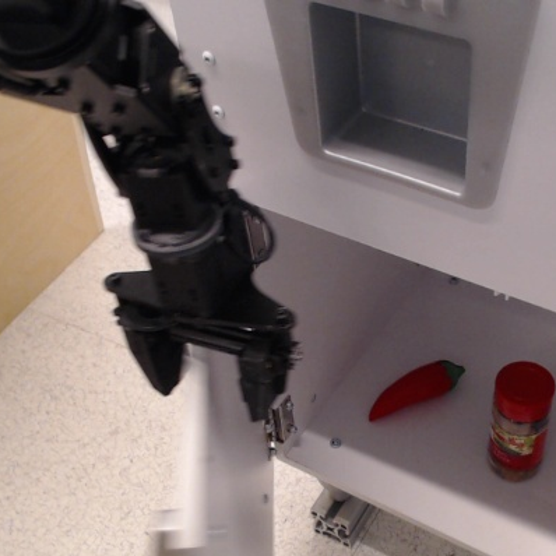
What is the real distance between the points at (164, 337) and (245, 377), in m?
0.058
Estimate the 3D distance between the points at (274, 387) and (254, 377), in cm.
3.4
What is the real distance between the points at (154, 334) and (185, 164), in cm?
11.3
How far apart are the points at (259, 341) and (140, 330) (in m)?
0.064
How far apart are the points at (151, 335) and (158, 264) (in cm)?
5.5
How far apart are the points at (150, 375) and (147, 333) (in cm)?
3.0
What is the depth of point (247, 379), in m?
0.416
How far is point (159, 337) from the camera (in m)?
0.440
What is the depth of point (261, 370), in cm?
40.7
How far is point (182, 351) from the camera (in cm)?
46.4
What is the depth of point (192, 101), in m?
0.339
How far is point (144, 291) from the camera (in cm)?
41.8
